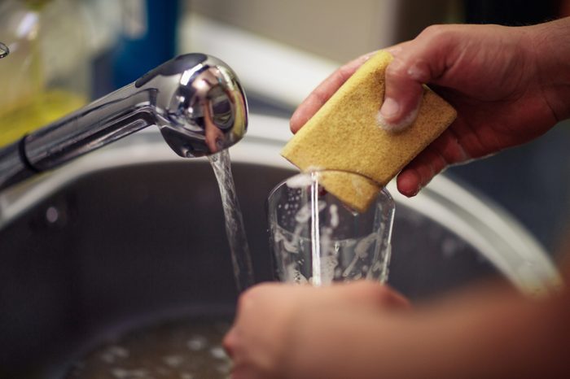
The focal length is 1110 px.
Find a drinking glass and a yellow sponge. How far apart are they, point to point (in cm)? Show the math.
Drinking glass: pixel (327, 233), depth ≈ 71.1 cm
Yellow sponge: pixel (362, 133), depth ≈ 71.0 cm
Gap across the image ≈ 6.7 cm
Depth gap = 71.1 - 71.0 = 0.1 cm
Total distance = sqrt(gap across the image^2 + depth gap^2) = sqrt(6.7^2 + 0.1^2) = 6.7 cm
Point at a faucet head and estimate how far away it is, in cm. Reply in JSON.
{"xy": [197, 104], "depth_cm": 60.6}
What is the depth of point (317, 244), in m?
0.689
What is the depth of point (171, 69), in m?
0.611
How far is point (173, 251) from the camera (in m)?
0.913
